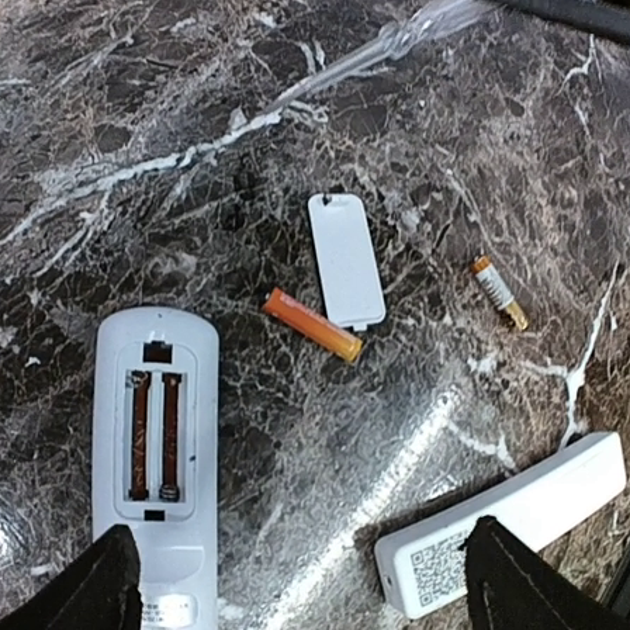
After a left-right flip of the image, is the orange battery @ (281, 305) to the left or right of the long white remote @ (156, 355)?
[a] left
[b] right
a
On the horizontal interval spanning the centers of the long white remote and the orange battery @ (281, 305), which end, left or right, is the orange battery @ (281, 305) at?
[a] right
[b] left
a
